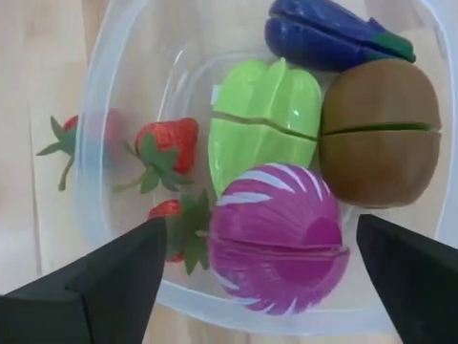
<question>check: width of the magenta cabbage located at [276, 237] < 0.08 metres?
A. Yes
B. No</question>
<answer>A.</answer>
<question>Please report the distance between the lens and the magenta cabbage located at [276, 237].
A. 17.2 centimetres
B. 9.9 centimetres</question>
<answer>B.</answer>
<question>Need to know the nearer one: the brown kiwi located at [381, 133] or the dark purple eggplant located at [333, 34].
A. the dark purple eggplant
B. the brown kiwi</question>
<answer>B.</answer>
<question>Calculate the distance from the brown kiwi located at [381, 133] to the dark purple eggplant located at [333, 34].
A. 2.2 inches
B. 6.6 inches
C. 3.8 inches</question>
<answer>A.</answer>
